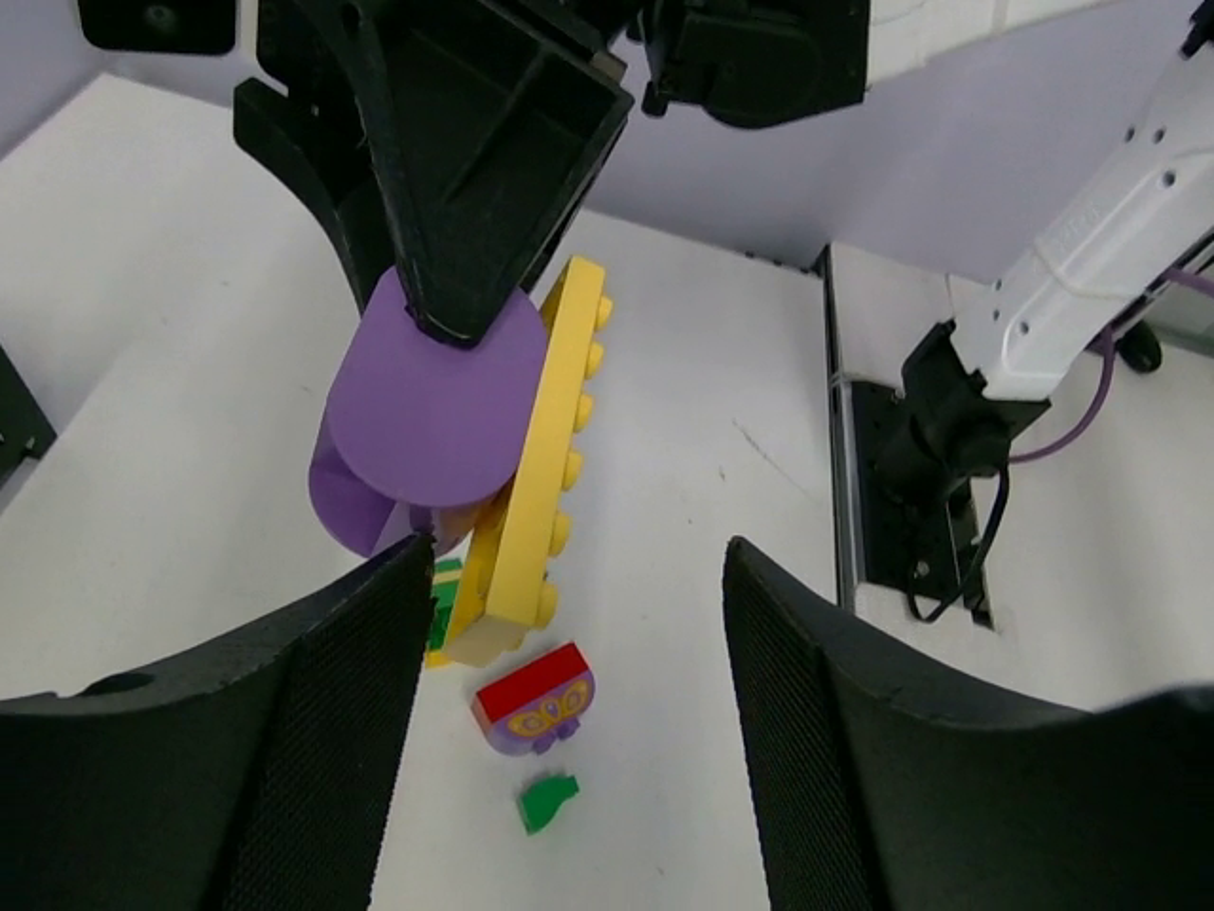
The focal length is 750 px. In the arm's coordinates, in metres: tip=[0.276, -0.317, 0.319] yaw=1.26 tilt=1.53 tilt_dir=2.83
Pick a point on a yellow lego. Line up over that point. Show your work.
Yellow lego: pixel (503, 598)
Going straight down, the gripper lands at: (574, 548)
Gap right in the picture ≈ -0.013 m
Gap up in the picture ≈ -0.016 m
Picture right, in the arm's axes = (cos(yaw), sin(yaw)) = (cos(1.26), sin(1.26)) = (0.306, 0.952)
Picture up, in the arm's axes = (-sin(yaw), cos(yaw)) = (-0.952, 0.306)
Move = gap right · picture right + gap up · picture up = -0.013 · (0.306, 0.952) + (-0.016) · (-0.952, 0.306) = (0.011, -0.017) m
New position = tip + move = (0.276, -0.317) + (0.011, -0.017) = (0.287, -0.334) m
Distance to move = √(0.011² + (-0.017)²) = 0.02025 m
Already lined up (within 0.02 m)? 0.02025 ≥ 0.02, so no
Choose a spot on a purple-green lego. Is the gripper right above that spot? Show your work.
Purple-green lego: pixel (423, 422)
Going straight down, the gripper lands at: (574, 548)
Gap right in the picture ≈ -0.032 m
Gap up in the picture ≈ 0.015 m
Picture right, in the arm's axes = (cos(yaw), sin(yaw)) = (cos(1.26), sin(1.26)) = (0.306, 0.952)
Picture up, in the arm's axes = (-sin(yaw), cos(yaw)) = (-0.952, 0.306)
Move = gap right · picture right + gap up · picture up = -0.032 · (0.306, 0.952) + 0.015 · (-0.952, 0.306) = (-0.024, -0.026) m
New position = tip + move = (0.276, -0.317) + (-0.024, -0.026) = (0.252, -0.343) m
Distance to move = √((-0.024)² + (-0.026)²) = 0.035 m
Lined up (within 0.02 m)? 0.035 ≥ 0.02, so no
